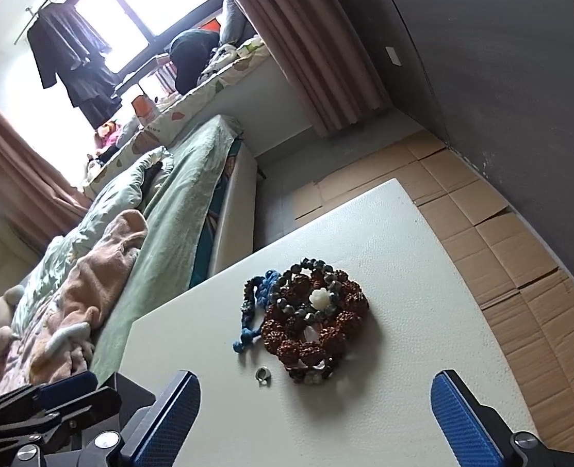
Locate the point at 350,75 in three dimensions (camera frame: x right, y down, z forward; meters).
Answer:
(0.303, -0.831, 1.478)

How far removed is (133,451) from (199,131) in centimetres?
158.8

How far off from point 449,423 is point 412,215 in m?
0.23

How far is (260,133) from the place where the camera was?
1.78 metres

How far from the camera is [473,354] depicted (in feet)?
0.52

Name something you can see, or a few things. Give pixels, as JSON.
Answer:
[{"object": "ring", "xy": [263, 375]}, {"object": "blue bracelet", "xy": [261, 301]}]

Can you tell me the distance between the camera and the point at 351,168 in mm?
1352

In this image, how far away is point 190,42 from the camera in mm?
1733

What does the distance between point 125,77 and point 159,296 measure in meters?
2.63

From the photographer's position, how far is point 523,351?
46.9 cm

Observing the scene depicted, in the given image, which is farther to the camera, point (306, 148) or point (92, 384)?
point (306, 148)

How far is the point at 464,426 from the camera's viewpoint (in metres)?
0.07

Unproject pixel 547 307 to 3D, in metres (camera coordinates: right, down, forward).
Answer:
(0.551, 0.131, 0.494)

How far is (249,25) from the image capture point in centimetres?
156.4

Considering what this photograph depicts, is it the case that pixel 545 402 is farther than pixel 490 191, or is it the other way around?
pixel 490 191

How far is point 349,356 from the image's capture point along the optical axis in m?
0.21

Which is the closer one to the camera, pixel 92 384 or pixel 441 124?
pixel 92 384

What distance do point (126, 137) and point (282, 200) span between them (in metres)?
1.51
